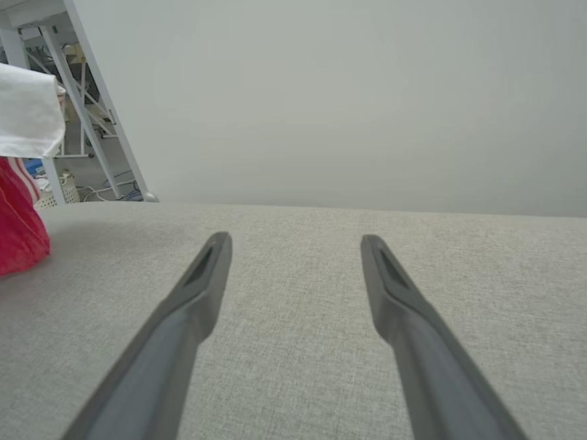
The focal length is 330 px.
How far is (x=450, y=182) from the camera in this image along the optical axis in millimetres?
549

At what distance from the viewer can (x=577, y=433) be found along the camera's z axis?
0.154 m

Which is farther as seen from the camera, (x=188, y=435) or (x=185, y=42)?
(x=185, y=42)

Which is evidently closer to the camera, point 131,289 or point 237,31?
point 131,289

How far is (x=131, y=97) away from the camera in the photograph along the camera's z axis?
68.3 cm

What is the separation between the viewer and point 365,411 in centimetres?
17.7

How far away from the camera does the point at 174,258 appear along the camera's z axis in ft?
1.082

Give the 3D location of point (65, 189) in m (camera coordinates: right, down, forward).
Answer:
(-0.908, -0.120, 1.255)

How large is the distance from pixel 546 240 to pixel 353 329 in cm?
20.2

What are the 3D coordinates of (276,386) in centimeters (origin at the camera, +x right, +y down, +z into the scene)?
(-1.0, 10.0, 19.6)

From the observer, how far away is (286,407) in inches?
7.26

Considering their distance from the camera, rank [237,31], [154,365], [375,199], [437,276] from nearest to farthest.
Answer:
[154,365] → [437,276] → [237,31] → [375,199]

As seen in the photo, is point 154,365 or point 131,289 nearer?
point 154,365

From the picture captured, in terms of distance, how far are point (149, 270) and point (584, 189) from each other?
0.610 m

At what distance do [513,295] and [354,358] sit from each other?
0.126 metres

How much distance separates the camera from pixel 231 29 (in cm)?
53.2

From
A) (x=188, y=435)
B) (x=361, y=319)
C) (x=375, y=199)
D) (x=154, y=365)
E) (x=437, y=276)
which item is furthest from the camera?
(x=375, y=199)

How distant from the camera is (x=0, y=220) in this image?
319 millimetres

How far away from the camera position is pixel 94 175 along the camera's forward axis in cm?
184.8

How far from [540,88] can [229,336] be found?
1.672 feet

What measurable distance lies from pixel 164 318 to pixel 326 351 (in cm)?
16.0

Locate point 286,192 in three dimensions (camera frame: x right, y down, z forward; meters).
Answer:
(-0.014, -0.057, 0.674)

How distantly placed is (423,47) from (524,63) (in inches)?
5.22
